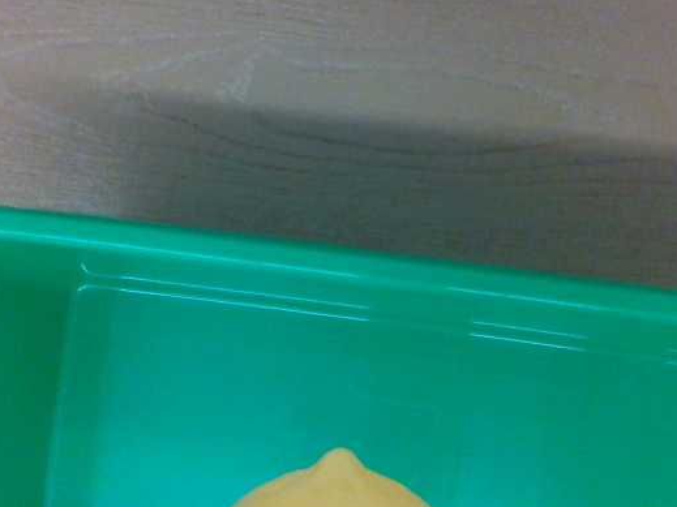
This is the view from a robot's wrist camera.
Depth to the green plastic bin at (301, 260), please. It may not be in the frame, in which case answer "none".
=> 0.301 meters or so.
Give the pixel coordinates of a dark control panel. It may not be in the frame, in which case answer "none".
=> none
